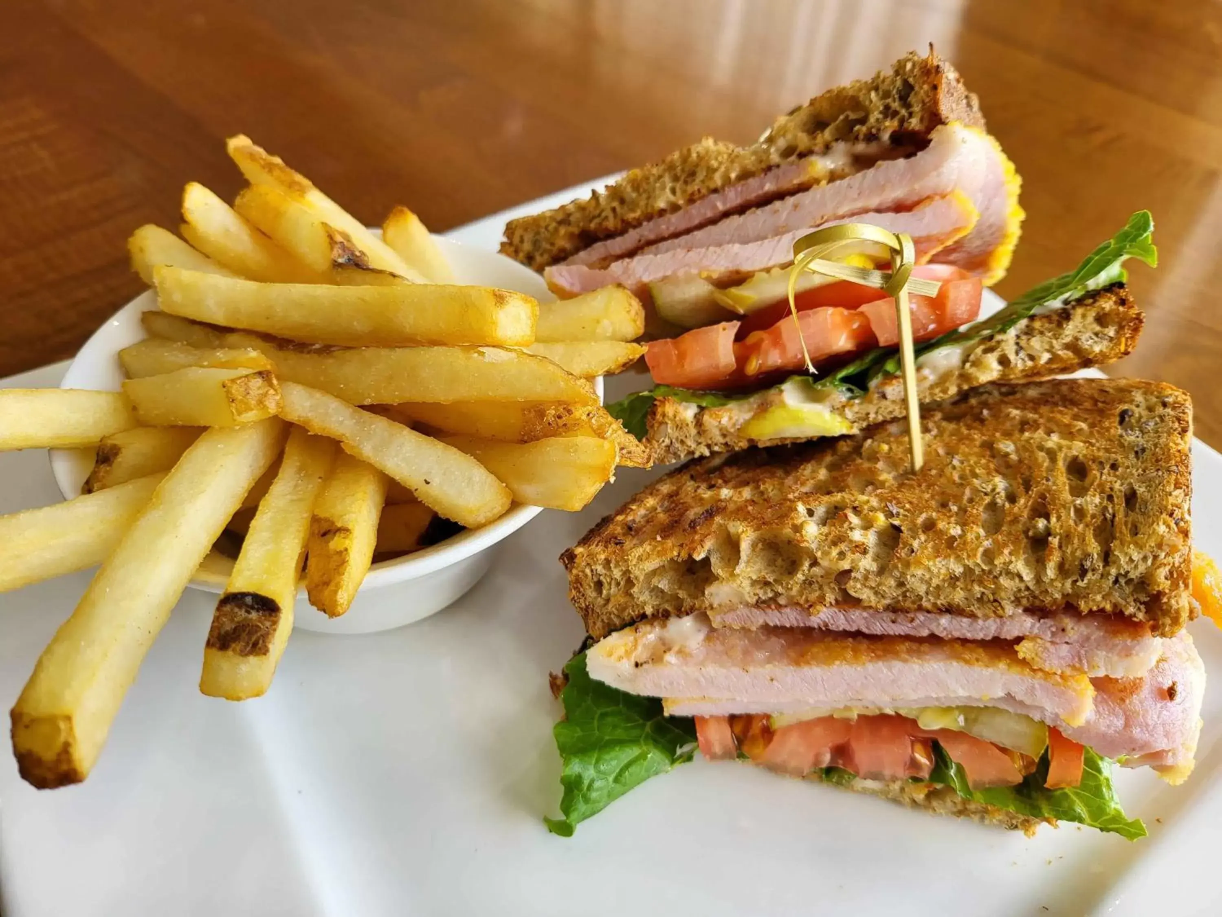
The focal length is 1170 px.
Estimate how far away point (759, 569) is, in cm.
23.5
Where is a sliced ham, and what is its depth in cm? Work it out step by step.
Position in the image: (904, 679)
Edges: (587, 654), (1198, 708)
Size in the image = sqrt((1198 - 587)**2 + (708 - 654)**2) = 613 px
Real size ~ 12.5 cm
Depth = focal length * real size / size in the image = 1170 * 12.5 / 613 = 23.9 cm
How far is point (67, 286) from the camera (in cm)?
33.3
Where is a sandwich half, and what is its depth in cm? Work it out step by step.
Position in the image: (907, 609)
Edges: (570, 663), (1190, 570)
Size in the image = sqrt((1190 - 570)**2 + (663 - 570)**2) = 627 px
Real size ~ 12.8 cm
Depth = focal length * real size / size in the image = 1170 * 12.8 / 627 = 23.9 cm
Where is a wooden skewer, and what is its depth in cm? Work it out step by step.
Position in the image: (875, 279)
Edges: (841, 225), (924, 462)
Size in the image = sqrt((924 - 841)**2 + (462 - 225)**2) = 251 px
Real size ~ 4.8 cm
Depth = focal length * real size / size in the image = 1170 * 4.8 / 251 = 22.4 cm
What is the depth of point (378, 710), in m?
0.252
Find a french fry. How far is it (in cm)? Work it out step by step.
Position in the image: (352, 312)
Edges: (158, 297), (532, 323)
Size in the image = sqrt((532 - 158)**2 + (323 - 297)**2) = 375 px
Real size ~ 7.1 cm
Depth = focal length * real size / size in the image = 1170 * 7.1 / 375 = 22.2 cm
